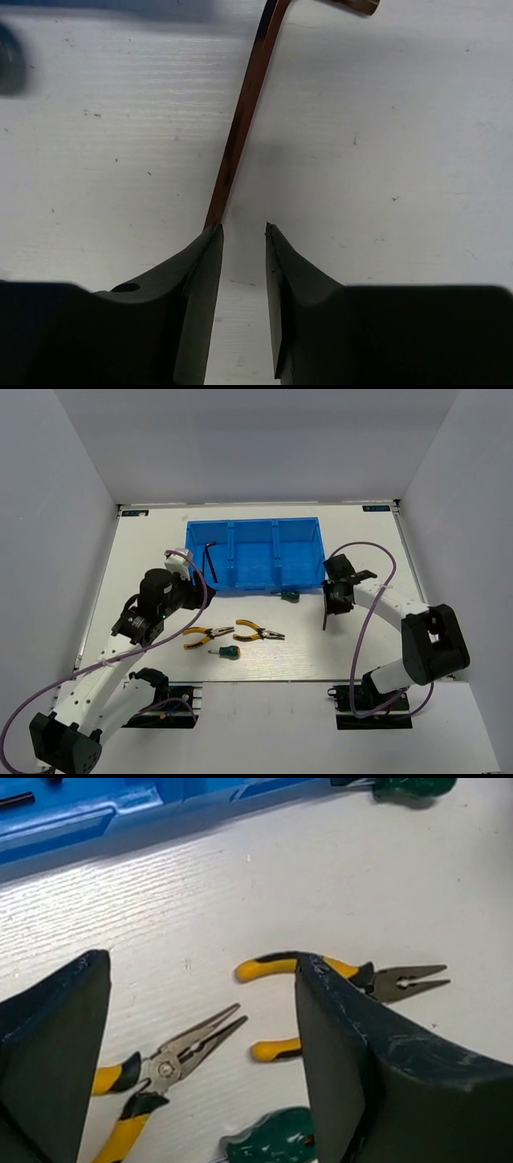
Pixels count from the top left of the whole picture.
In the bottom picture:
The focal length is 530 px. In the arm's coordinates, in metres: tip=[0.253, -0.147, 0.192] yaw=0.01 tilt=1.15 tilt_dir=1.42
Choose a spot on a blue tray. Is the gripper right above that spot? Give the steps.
Blue tray: pixel (14, 832)
Going straight down, the gripper lands at: (110, 1000)
Gap right in the image: about -0.058 m
Gap up in the image: about 0.077 m
Image right, in the arm's axes = (cos(yaw), sin(yaw)) = (cos(0.01), sin(0.01)) = (1.000, 0.010)
Image up, in the arm's axes = (-sin(yaw), cos(yaw)) = (-0.010, 1.000)
Move = gap right * image right + gap up * image up = -0.058 * (1.000, 0.010) + 0.077 * (-0.010, 1.000) = (-0.059, 0.076) m
Target = tip + move = (0.253, -0.147) + (-0.059, 0.076) = (0.194, -0.071) m
Length of the move = sqrt((-0.059)^2 + 0.076^2) = 0.096 m
Lined up (within 0.02 m)? 0.096 >= 0.02, so no
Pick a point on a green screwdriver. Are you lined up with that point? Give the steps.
Green screwdriver: pixel (263, 1143)
Going straight down, the gripper lands at: (110, 1000)
Gap right in the image: about 0.089 m
Gap up in the image: about -0.082 m
Image right, in the arm's axes = (cos(yaw), sin(yaw)) = (cos(0.01), sin(0.01)) = (1.000, 0.010)
Image up, in the arm's axes = (-sin(yaw), cos(yaw)) = (-0.010, 1.000)
Move = gap right * image right + gap up * image up = 0.089 * (1.000, 0.010) + (-0.082) * (-0.010, 1.000) = (0.090, -0.081) m
Target = tip + move = (0.253, -0.147) + (0.090, -0.081) = (0.343, -0.228) m
Length of the move = sqrt(0.090^2 + (-0.081)^2) = 0.121 m
Lined up (within 0.02 m)? 0.121 >= 0.02, so no
